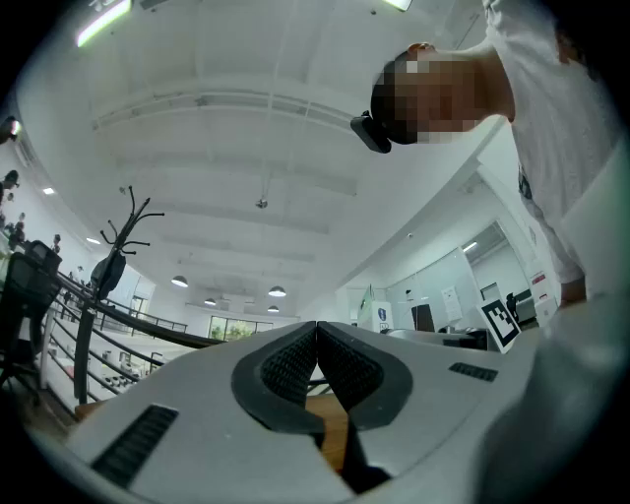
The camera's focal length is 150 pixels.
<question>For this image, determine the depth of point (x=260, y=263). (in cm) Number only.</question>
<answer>569.6</answer>
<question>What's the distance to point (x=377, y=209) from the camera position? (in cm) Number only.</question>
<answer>260.0</answer>
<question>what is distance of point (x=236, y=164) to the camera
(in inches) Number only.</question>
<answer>104.8</answer>
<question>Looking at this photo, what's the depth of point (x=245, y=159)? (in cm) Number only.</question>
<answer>260.2</answer>
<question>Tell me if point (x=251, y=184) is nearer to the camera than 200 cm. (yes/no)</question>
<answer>No.</answer>
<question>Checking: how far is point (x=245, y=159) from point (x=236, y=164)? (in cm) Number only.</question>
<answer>24.0</answer>
